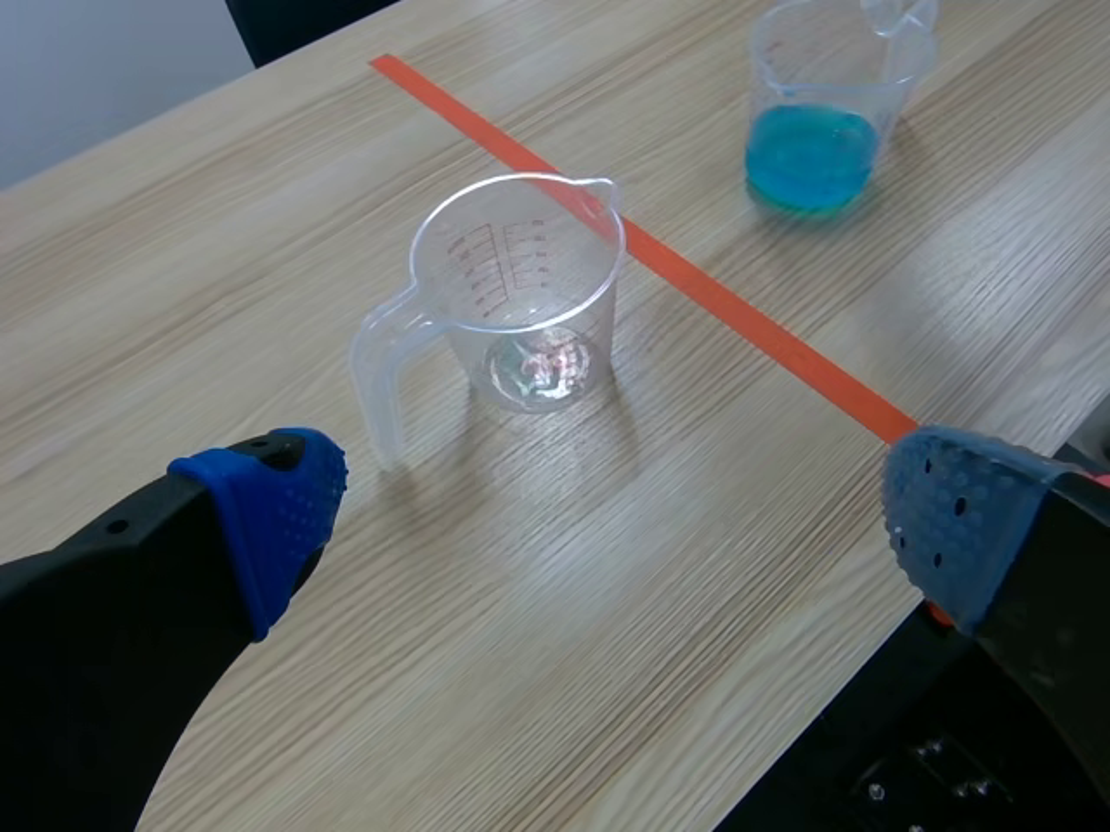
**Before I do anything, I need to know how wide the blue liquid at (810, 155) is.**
I'd say 2.8 in.

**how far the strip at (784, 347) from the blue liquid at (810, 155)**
That's roughly 4.4 in.

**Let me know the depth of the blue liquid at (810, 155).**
Roughly 14.8 in from the viewpoint.

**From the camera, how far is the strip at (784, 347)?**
About 14.2 in from the camera.

